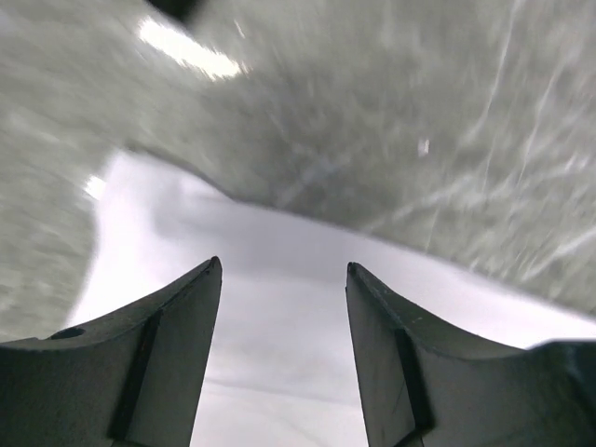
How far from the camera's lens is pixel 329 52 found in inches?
7.09

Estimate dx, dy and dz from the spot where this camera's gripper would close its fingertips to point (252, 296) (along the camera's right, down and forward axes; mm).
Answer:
(-20, 25, 69)

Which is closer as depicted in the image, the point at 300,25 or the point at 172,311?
the point at 172,311

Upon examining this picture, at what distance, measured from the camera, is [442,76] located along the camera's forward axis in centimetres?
19.1

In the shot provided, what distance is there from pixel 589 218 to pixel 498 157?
8.3cm

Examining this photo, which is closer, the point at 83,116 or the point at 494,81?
the point at 83,116

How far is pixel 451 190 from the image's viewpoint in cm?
21.4

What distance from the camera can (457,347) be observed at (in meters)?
0.067

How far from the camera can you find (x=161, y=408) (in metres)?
0.087

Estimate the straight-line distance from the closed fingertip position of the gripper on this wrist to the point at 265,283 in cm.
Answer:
7.0

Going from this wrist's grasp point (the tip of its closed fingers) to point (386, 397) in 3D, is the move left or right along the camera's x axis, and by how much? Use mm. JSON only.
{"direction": "right", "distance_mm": 26}

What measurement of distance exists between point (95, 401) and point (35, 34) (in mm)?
173

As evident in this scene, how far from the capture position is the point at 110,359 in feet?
0.208

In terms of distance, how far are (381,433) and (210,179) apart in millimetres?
145

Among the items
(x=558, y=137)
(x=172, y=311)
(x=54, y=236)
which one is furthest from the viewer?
(x=558, y=137)

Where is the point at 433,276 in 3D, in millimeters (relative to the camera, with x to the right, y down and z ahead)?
(87, 32, 231)

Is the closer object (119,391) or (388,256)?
(119,391)

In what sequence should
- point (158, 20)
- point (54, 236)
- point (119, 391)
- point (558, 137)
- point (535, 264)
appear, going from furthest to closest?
point (535, 264), point (558, 137), point (54, 236), point (158, 20), point (119, 391)

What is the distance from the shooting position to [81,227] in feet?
0.628

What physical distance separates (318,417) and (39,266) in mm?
202

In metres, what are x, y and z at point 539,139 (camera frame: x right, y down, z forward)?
(0.142, -0.051, 0.211)

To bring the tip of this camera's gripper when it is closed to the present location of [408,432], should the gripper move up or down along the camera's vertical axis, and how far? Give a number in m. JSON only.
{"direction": "down", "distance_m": 0.023}

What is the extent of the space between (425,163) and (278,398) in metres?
0.179

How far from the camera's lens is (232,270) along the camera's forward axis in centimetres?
21.1

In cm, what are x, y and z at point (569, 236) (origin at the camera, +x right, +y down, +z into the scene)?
(17.8, 0.7, 23.6)

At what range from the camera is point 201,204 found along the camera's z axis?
0.196m

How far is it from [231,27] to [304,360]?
19.8 centimetres
